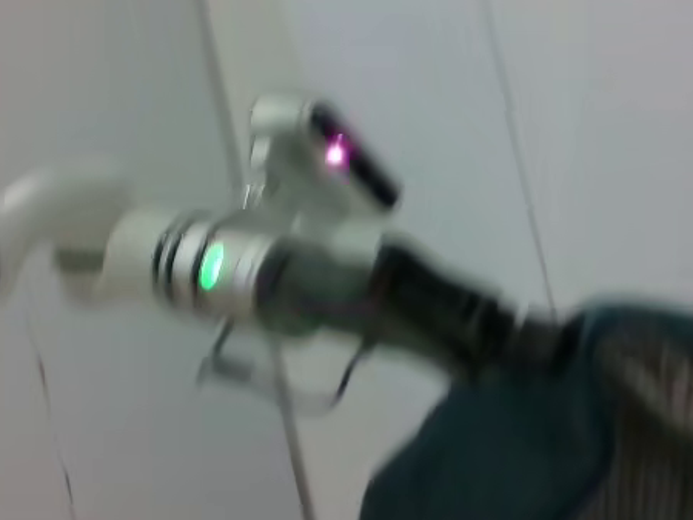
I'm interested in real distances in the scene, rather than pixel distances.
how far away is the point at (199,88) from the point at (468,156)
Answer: 78 cm.
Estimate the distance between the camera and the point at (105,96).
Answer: 146 cm.
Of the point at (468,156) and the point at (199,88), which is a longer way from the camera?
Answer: The point at (199,88).
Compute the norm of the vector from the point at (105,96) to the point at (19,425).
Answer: 52 cm.
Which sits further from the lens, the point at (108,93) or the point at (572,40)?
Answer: The point at (108,93).
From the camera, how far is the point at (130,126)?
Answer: 146 cm.
